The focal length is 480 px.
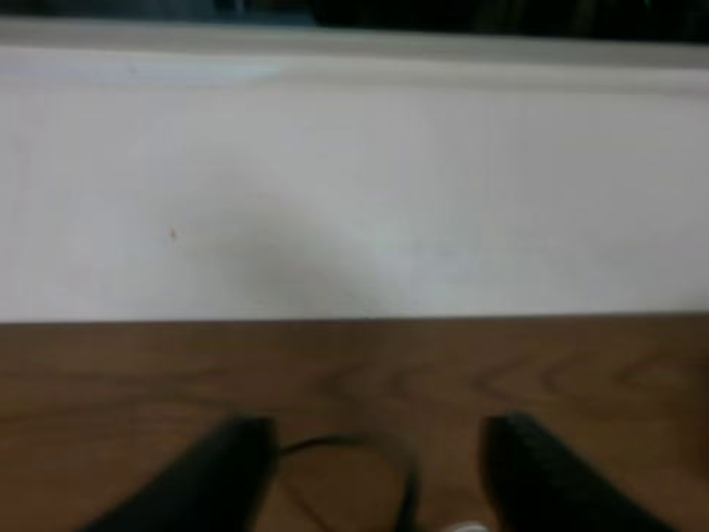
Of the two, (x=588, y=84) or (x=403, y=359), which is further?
(x=403, y=359)

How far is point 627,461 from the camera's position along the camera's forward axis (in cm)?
55.9

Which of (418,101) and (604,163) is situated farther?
(604,163)

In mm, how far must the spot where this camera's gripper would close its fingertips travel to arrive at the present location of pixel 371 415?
519

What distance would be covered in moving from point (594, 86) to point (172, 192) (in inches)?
16.72

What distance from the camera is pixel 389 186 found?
1.659 ft

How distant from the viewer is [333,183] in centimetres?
50.0

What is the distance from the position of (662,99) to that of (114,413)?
68.4 centimetres

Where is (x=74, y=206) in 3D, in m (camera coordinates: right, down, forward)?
(-0.292, -0.063, 0.514)

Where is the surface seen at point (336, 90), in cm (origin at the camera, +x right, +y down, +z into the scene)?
(-1.6, -15.4, 42.4)

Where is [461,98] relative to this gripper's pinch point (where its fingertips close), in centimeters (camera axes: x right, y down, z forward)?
(9.3, -18.6, 33.5)

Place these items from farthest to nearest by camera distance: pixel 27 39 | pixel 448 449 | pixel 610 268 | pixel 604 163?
pixel 610 268
pixel 448 449
pixel 604 163
pixel 27 39

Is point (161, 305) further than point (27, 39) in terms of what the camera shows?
Yes

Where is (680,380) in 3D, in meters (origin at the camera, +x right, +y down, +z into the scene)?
(0.447, 0.157, 0.631)

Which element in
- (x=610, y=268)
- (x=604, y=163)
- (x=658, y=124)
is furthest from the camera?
(x=610, y=268)

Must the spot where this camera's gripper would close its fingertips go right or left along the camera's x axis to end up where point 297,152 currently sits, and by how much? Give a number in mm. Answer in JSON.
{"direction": "left", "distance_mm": 59}

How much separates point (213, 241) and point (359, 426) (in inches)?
11.01

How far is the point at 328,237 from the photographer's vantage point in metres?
0.56

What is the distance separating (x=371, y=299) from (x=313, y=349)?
10.3cm

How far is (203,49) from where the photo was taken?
16.25 inches

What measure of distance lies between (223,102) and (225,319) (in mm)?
337

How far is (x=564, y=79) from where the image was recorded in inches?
16.66

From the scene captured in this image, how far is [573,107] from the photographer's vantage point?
1.440ft

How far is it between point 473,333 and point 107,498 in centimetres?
48.6

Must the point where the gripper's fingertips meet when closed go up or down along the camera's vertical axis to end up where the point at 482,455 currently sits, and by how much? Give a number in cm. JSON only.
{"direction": "down", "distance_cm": 19.2}

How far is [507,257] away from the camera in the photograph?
595mm

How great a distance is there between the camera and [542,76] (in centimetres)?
42.2
